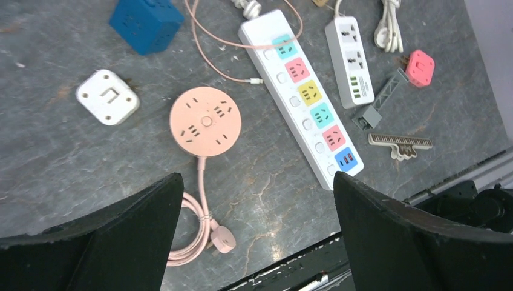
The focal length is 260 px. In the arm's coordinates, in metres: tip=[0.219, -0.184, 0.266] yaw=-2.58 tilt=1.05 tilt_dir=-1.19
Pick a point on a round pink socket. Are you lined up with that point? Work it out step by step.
Round pink socket: at (206, 121)
Where the gripper would land if lowered straight down: (208, 181)
Gap right in the picture ≈ -0.007 m
Gap up in the picture ≈ 0.085 m
Picture right, in the arm's axes = (cos(yaw), sin(yaw)) = (cos(-2.58), sin(-2.58)) = (-0.846, -0.533)
Picture up, in the arm's axes = (-sin(yaw), cos(yaw)) = (0.533, -0.846)
Move = gap right * picture right + gap up * picture up = -0.007 * (-0.846, -0.533) + 0.085 * (0.533, -0.846) = (0.051, -0.068) m
New position = tip + move = (0.219, -0.184) + (0.051, -0.068) = (0.270, -0.252) m
Length of the move = sqrt(0.051^2 + (-0.068)^2) = 0.085 m
Lined up (within 0.02 m)? 0.085 >= 0.02, so no
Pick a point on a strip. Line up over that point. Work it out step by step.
Strip: at (303, 97)
Where the gripper would land if lowered straight down: (208, 181)
Gap right in the picture ≈ 0.145 m
Gap up in the picture ≈ 0.131 m
Picture right, in the arm's axes = (cos(yaw), sin(yaw)) = (cos(-2.58), sin(-2.58)) = (-0.846, -0.533)
Picture up, in the arm's axes = (-sin(yaw), cos(yaw)) = (0.533, -0.846)
Move = gap right * picture right + gap up * picture up = 0.145 * (-0.846, -0.533) + 0.131 * (0.533, -0.846) = (-0.053, -0.188) m
New position = tip + move = (0.219, -0.184) + (-0.053, -0.188) = (0.166, -0.372) m
Length of the move = sqrt((-0.053)^2 + (-0.188)^2) = 0.195 m
Lined up before the move (within 0.02 m)? 0.195 >= 0.02, so no
